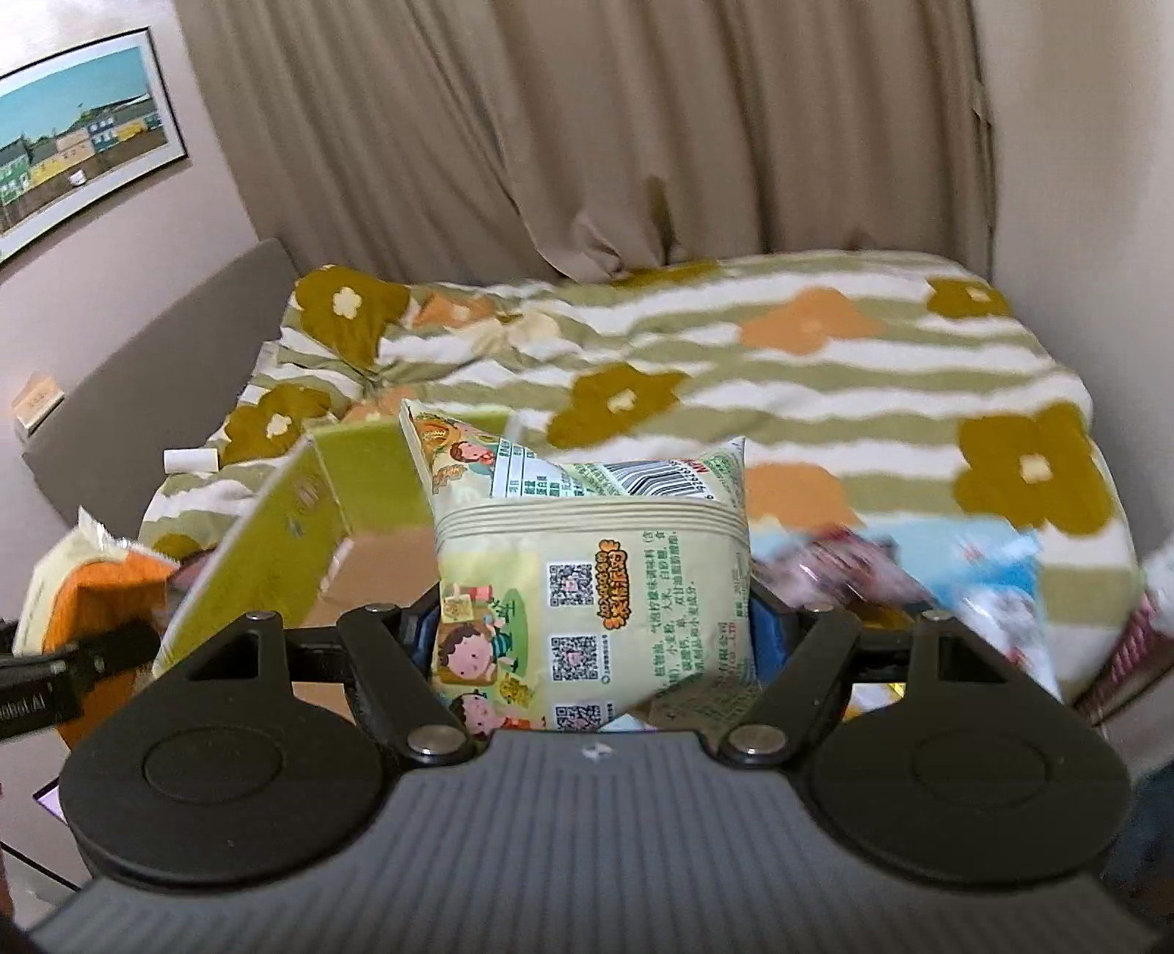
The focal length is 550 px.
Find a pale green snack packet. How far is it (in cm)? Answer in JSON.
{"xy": [593, 588], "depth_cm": 10.5}
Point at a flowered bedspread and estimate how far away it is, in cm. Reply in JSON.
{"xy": [882, 382], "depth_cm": 80.8}
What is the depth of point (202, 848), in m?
0.03
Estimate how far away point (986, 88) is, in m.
0.82
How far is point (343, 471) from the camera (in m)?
0.51
